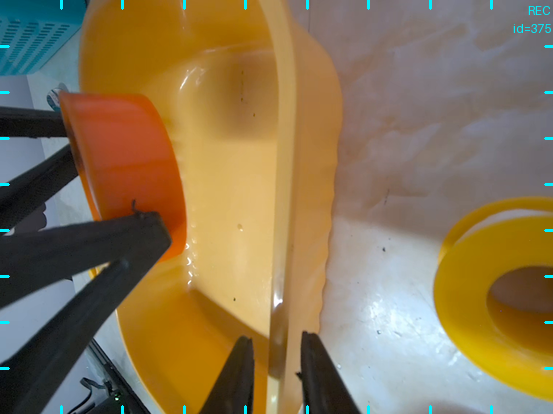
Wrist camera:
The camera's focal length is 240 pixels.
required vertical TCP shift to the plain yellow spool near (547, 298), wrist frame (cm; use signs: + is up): 2
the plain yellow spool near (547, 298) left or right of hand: right
